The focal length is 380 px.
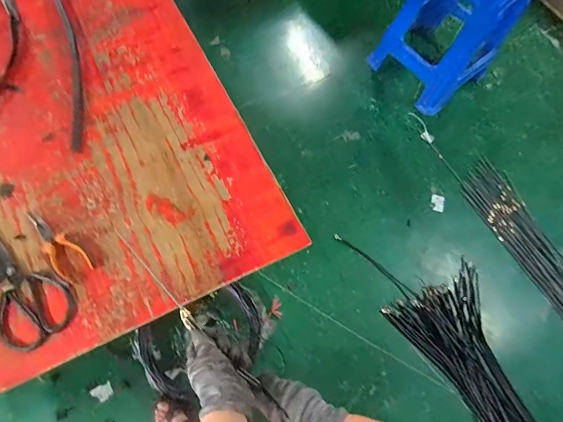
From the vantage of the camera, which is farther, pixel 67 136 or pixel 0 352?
pixel 67 136

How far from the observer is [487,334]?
143.9 centimetres

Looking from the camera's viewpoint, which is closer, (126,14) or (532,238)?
(126,14)

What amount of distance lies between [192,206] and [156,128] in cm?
17.8

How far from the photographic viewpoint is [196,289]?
61.3 centimetres

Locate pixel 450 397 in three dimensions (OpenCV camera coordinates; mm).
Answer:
(534, 596, 1285)

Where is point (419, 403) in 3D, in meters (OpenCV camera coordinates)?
(0.432, 0.611, 1.267)

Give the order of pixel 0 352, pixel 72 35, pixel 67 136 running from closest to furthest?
pixel 0 352
pixel 67 136
pixel 72 35

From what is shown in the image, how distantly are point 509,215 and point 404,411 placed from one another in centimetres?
83.6

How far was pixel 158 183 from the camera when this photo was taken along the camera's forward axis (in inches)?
26.57

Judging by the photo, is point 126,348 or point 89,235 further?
point 126,348

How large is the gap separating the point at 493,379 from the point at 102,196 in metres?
1.353

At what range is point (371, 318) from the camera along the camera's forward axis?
4.539 feet

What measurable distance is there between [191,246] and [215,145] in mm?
202

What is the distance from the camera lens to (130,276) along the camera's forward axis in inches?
23.89

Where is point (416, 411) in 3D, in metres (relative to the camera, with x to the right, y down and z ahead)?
(0.421, 0.631, 1.260)

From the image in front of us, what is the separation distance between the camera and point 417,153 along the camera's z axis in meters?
1.629

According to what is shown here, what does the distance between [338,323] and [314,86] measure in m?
0.987

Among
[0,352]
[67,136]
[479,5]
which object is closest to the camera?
[0,352]

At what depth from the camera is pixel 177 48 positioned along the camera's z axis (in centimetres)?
79.4

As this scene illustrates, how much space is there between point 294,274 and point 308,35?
3.463 ft

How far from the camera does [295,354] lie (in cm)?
129.8

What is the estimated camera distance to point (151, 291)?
1.982 ft
